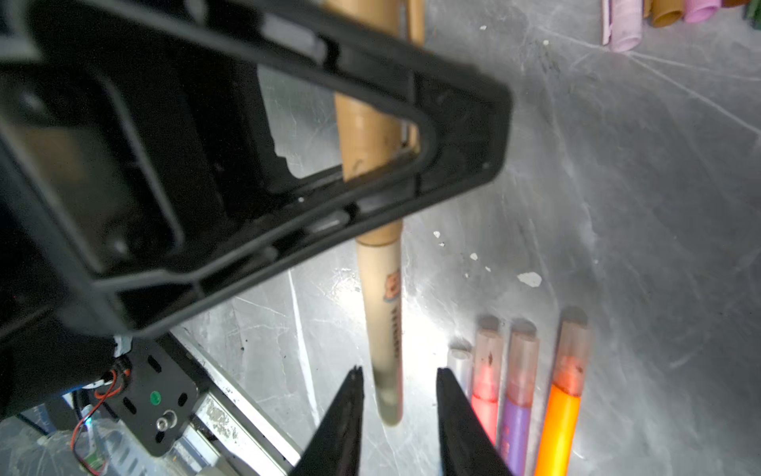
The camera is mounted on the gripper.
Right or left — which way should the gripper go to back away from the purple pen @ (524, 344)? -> Left
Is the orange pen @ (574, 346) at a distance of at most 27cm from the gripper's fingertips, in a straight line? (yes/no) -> Yes
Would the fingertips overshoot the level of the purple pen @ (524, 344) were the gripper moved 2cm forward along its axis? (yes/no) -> No
